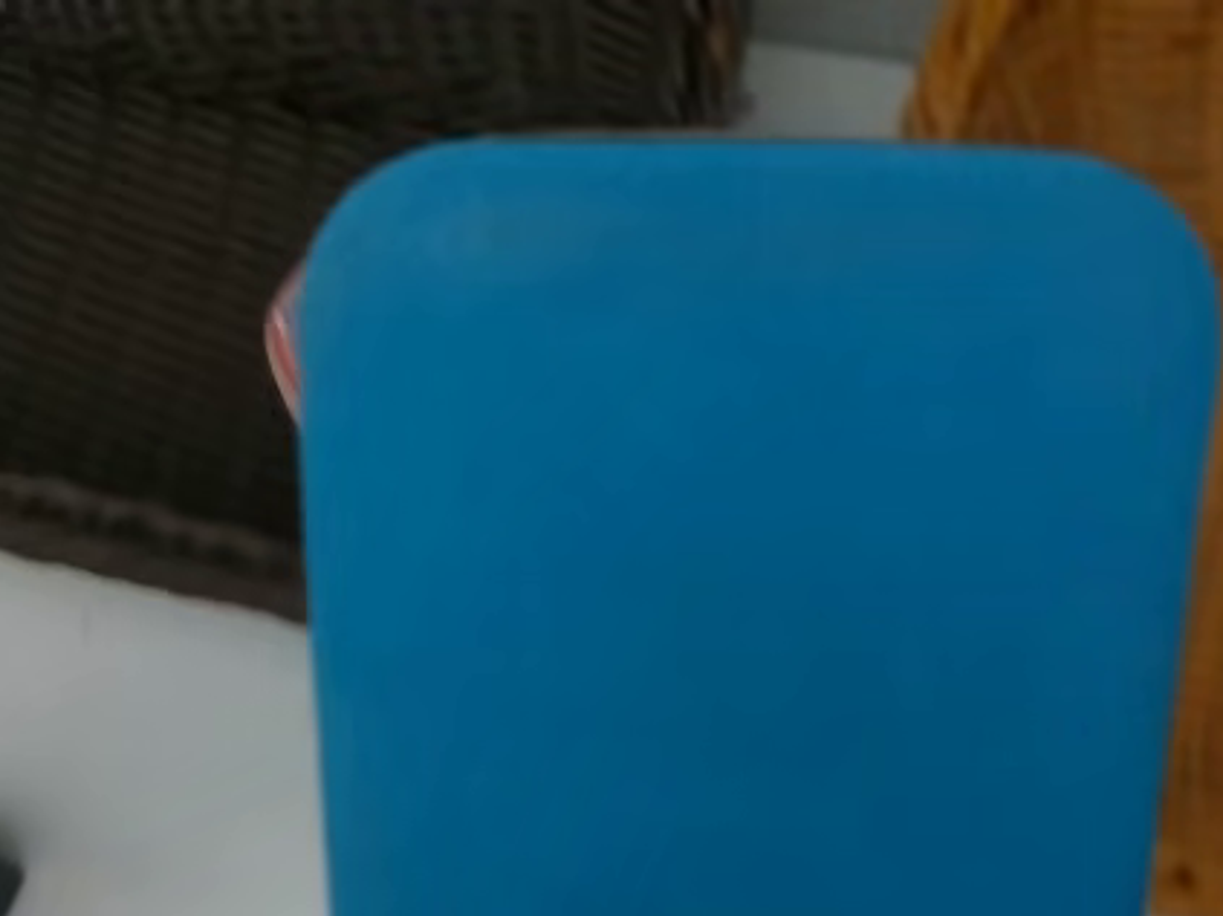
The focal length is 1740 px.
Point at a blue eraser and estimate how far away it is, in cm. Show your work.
Pixel: (750, 726)
Opposite edges: (322, 764), (1160, 764)
Span in pixels = 1160 - 322 = 838 px
True span ≈ 4.9 cm
Distance = focal length * true span / span in pixels = 1740 * 4.9 / 838 = 10.2 cm
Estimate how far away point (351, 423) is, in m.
0.095
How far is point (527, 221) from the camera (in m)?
0.091
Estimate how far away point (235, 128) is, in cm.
47.7
